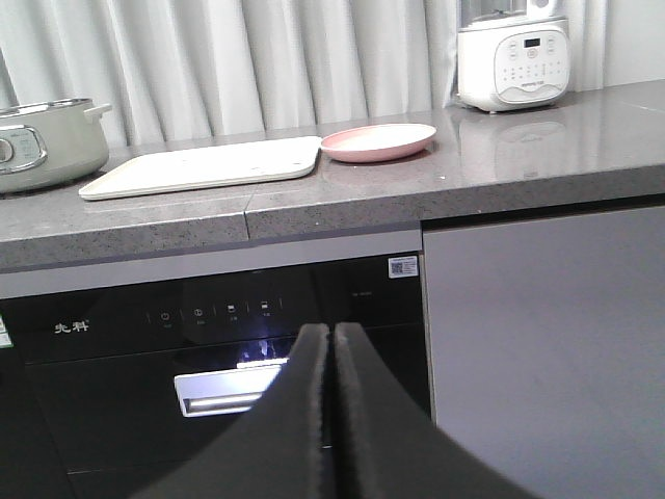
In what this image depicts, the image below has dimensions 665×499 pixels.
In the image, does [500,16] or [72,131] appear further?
[500,16]

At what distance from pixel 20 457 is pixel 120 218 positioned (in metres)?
0.449

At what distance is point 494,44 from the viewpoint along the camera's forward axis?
1000mm

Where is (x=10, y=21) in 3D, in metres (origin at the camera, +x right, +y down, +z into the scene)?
(-0.737, -0.489, 1.179)

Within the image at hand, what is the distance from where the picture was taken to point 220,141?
1.187 meters

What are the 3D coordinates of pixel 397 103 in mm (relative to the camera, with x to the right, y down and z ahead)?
(158, -320, 1255)

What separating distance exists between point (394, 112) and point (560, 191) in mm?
671

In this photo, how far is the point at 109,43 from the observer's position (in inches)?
47.88

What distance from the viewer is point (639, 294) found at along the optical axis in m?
0.714

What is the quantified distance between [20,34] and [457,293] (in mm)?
1152

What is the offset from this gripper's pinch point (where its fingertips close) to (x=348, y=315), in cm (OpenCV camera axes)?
(2.3, 8.7, 61.7)

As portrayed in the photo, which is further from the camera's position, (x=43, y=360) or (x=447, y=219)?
(x=43, y=360)

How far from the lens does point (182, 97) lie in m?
1.243

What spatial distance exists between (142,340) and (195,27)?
0.775 m

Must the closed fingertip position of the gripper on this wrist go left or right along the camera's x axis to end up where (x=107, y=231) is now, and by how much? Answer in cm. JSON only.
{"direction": "left", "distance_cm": 29.4}

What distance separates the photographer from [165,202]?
757mm

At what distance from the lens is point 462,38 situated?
1.094m

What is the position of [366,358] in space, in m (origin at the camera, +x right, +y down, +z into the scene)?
(0.006, 0.024, 0.098)

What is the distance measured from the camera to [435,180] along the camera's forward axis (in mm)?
689

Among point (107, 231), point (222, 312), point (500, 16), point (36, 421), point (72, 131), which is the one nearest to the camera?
point (107, 231)

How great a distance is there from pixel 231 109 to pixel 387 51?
39.8cm

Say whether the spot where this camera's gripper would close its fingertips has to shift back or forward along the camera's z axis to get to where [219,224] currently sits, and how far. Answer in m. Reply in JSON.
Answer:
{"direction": "forward", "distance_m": 0.547}

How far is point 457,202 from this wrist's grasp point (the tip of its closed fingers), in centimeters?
56.5

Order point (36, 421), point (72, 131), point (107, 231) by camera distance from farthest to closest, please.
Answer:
1. point (72, 131)
2. point (36, 421)
3. point (107, 231)

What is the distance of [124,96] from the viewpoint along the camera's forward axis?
127.4 cm

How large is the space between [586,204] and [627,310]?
0.571ft
